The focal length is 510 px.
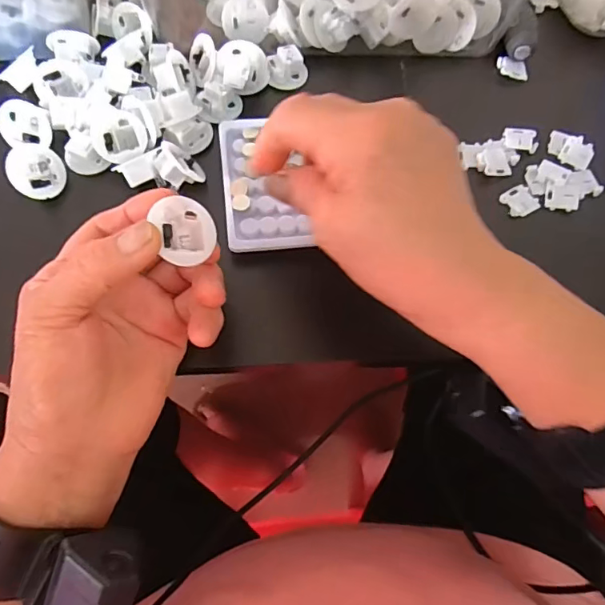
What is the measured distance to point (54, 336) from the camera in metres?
0.217

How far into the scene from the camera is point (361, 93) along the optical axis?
39.8cm

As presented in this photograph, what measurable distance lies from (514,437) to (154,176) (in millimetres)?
253

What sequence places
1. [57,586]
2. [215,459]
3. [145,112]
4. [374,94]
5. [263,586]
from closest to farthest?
1. [57,586]
2. [263,586]
3. [145,112]
4. [374,94]
5. [215,459]

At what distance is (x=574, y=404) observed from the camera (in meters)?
0.209

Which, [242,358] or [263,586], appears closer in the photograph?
[263,586]

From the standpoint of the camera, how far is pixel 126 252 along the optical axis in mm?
218

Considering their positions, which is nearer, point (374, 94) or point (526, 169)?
point (526, 169)

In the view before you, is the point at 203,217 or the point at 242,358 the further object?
the point at 242,358

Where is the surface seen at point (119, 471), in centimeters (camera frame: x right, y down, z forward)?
(-8.7, 8.1, 24.4)

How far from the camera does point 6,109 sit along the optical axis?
32.0cm

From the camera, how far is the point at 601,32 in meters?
0.395

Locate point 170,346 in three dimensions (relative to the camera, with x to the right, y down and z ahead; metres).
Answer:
(-0.069, 0.023, 0.266)

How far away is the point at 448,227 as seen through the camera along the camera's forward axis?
0.202 meters

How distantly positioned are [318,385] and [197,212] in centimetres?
78.2

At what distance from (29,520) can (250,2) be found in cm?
34.5

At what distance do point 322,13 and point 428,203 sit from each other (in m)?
0.235

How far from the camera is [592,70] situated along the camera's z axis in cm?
41.7

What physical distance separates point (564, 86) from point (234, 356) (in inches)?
14.06

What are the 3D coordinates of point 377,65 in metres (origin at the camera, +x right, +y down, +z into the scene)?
(0.057, -0.180, 0.387)

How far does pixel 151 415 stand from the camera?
252mm

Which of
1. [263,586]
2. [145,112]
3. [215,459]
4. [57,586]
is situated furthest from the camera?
[215,459]

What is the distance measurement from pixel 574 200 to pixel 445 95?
13.2cm
